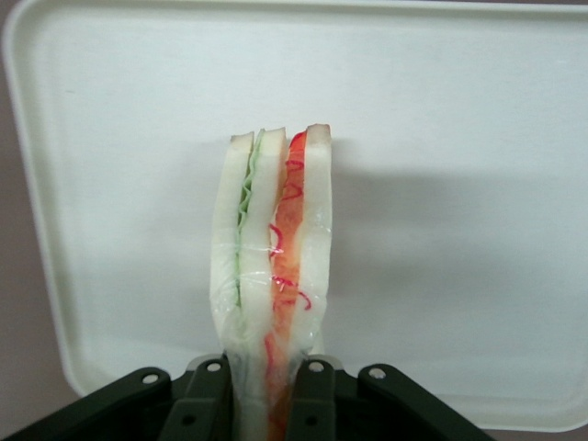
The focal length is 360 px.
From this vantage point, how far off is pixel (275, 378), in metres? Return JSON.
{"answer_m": 0.124}

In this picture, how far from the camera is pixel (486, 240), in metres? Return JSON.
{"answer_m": 0.223}

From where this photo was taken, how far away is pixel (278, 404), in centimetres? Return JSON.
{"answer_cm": 12.1}

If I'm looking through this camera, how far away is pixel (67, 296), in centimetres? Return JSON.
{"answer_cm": 24.4}

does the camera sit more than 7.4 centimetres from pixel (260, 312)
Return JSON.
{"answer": true}

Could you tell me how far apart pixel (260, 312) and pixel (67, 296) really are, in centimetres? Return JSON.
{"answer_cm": 18.4}

